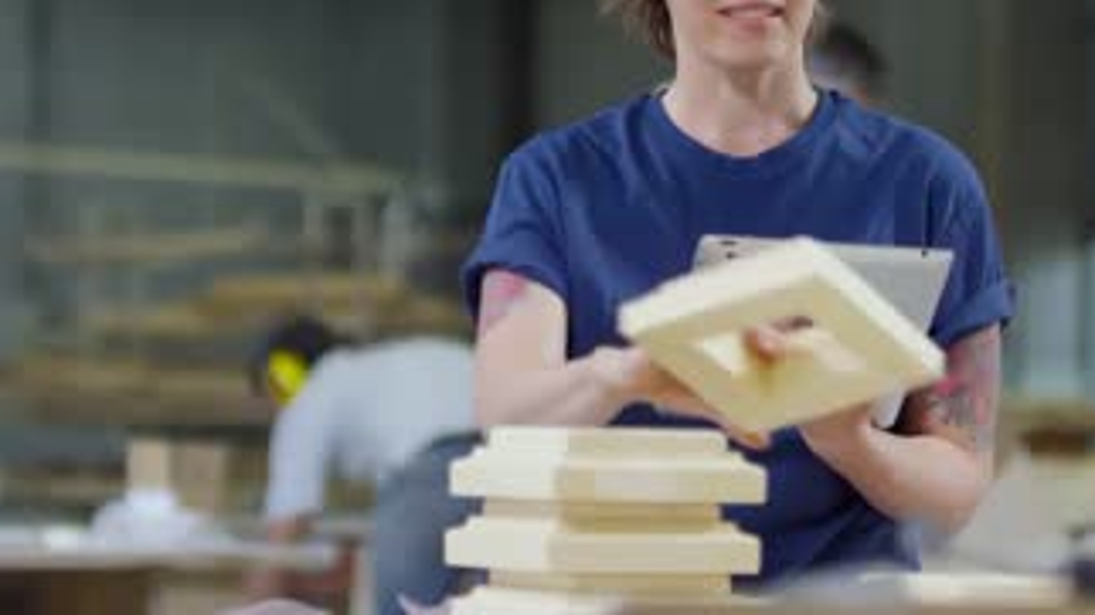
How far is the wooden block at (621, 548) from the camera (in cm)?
224.2
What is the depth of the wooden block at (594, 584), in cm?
224.0
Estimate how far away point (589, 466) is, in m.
2.27
